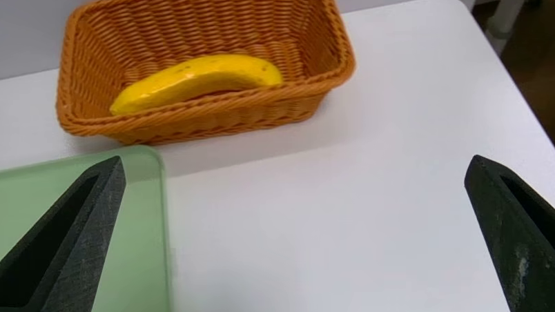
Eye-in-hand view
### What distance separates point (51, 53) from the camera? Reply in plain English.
The depth is 57.5cm.

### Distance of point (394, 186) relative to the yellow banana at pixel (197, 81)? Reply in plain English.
roughly 23.9cm

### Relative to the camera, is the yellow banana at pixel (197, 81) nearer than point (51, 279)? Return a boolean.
False

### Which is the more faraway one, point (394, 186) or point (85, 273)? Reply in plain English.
Point (394, 186) is the more distant one.

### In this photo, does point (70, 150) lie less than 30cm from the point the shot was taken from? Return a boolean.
False

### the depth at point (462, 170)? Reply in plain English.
Roughly 46.5cm.

